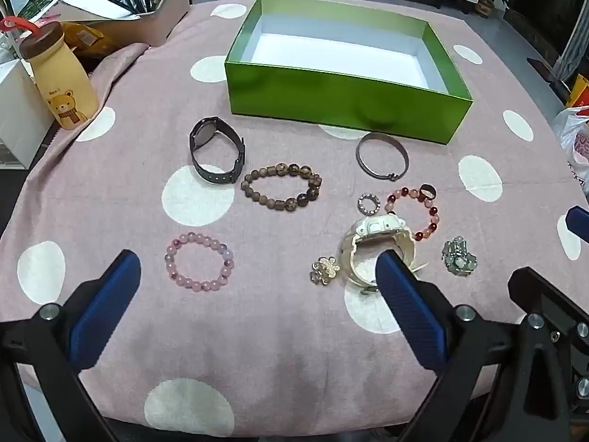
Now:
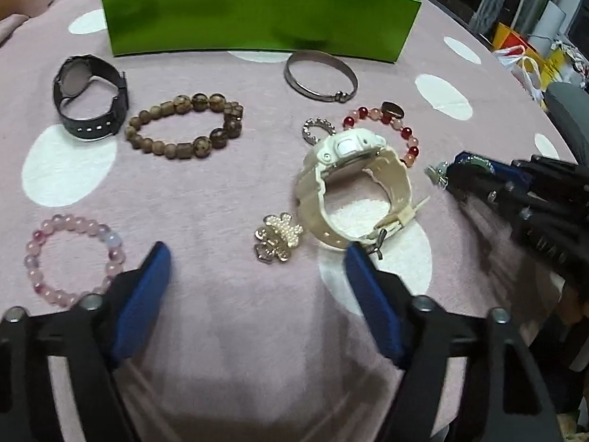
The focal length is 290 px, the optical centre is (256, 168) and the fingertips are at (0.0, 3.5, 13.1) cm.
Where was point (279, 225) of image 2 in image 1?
[326, 264]
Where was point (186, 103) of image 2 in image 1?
[285, 170]
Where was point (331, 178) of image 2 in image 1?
[365, 240]
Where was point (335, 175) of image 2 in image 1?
[368, 239]
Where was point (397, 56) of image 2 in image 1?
[450, 139]
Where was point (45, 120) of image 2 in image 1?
[180, 160]
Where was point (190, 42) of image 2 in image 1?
[290, 114]
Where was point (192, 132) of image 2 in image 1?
[286, 192]
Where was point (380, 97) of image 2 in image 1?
[423, 178]
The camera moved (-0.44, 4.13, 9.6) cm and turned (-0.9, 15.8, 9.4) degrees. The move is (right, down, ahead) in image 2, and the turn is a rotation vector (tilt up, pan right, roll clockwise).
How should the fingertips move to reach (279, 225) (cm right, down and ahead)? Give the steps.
Match in image 1: (326, 264)
Lens distortion: too large to triangulate
Depth by eye: about 13.4 cm
Right of the camera = (x - centre x) * depth / focal length = (279 - 256) * 13.4 / 290 = 1.1 cm
Down from the camera = (y - centre y) * depth / focal length = (225 - 168) * 13.4 / 290 = 2.6 cm
From the fingertips = (right, down, depth) - fingertips = (1.1, 2.6, 13.4) - (0.0, 3.5, 13.1) = (1.1, -0.9, 0.3) cm
Between the fingers? maybe
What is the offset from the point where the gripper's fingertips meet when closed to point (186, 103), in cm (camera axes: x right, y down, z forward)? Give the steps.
Match in image 1: (285, 170)
Lens distortion: small
Without the rotation = (285, 170) rotated by (0.9, -15.8, -9.4) degrees = (204, 167)
Shift in y = 167 - 103 = 64 px
Pixels from centre = 167 - 168 = -1 px
Depth = (focal length * move down - pixels from centre * move ahead) / shift = (290 * 4.13 - (-1) * 9.6) / 64 = (1197.7 - (-9.6)) / 64 = 1207.3 / 64 = 18.9 cm
Right of the camera: about -4.7 cm
Down from the camera: about -4.4 cm
From the fingertips = (right, down, depth) - fingertips = (-4.7, -4.4, 18.9) - (0.0, 3.5, 13.1) = (-4.7, -7.9, 5.8) cm
Between the fingers? no
